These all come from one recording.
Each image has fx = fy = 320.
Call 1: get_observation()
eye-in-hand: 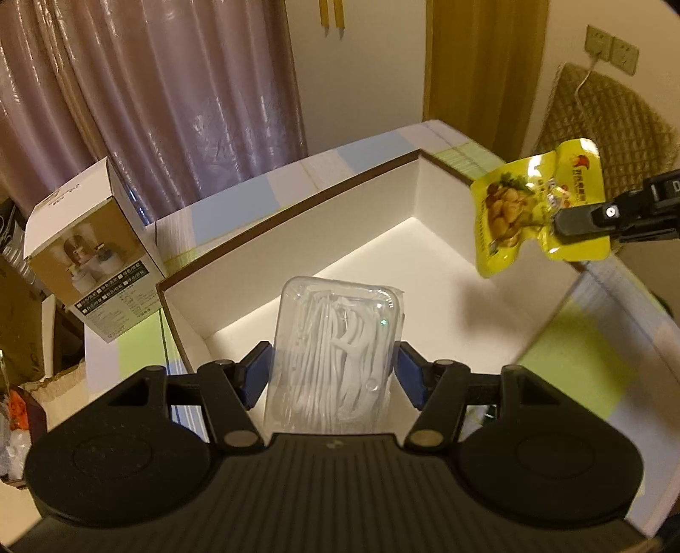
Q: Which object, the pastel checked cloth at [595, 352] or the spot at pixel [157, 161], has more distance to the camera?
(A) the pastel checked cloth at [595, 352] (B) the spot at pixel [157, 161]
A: B
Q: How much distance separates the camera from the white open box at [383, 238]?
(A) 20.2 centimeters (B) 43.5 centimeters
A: B
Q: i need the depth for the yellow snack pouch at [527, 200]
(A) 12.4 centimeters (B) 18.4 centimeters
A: B
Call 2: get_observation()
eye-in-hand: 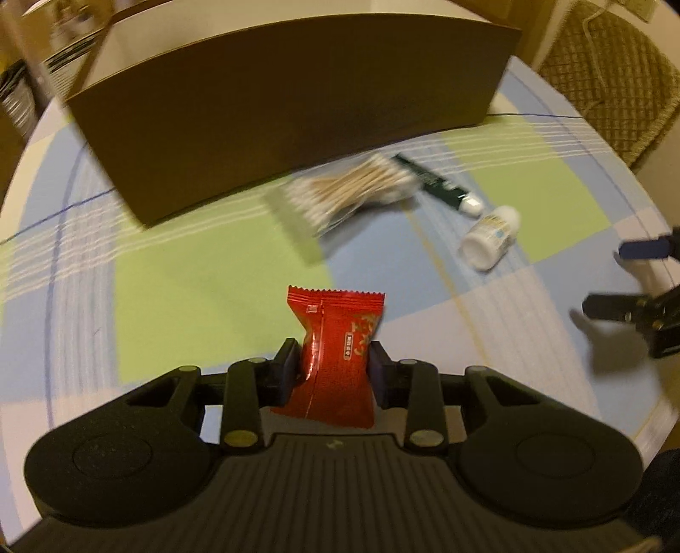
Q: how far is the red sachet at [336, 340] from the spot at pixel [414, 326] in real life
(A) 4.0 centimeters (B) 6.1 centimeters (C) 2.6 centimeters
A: B
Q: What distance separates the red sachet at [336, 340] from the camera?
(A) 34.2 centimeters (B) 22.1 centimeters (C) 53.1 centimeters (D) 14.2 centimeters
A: D
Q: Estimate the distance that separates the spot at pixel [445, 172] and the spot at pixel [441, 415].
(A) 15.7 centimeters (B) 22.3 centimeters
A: B
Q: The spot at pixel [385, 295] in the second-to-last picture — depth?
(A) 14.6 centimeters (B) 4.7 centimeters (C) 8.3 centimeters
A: A
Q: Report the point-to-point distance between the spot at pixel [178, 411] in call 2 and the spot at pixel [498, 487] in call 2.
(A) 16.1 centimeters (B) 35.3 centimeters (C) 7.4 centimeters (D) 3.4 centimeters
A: C
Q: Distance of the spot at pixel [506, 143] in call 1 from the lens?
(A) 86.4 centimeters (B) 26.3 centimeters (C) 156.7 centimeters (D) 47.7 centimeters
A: A
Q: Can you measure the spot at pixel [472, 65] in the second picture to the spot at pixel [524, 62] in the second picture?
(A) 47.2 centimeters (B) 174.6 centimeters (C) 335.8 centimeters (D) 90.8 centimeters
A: D
